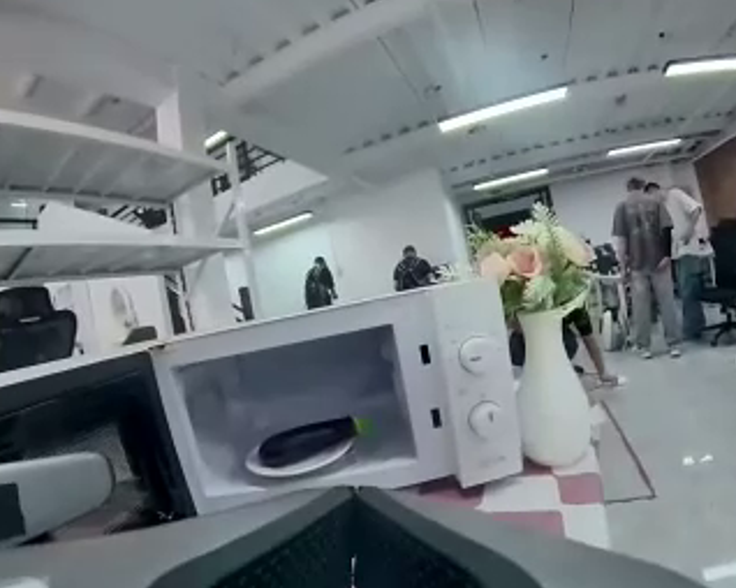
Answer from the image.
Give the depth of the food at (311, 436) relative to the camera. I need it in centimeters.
Depth: 42.7 centimeters.
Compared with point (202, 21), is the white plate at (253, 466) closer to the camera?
Yep
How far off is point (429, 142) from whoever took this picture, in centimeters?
About 406.7 centimeters from the camera.
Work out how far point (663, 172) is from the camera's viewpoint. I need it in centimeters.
424.2 centimeters.
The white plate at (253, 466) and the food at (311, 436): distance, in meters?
Around 0.086 meters, point to point.
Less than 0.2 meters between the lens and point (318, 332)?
Nope
